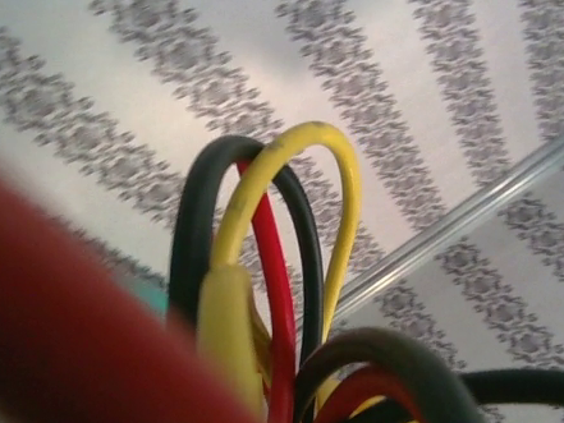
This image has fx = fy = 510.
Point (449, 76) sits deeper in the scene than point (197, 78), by 147 mm.
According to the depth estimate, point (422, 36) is 616 mm from the camera.
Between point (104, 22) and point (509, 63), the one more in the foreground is point (104, 22).
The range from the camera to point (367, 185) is 768 mm.
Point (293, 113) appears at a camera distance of 615 mm.
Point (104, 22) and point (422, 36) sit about 372 mm from each other.
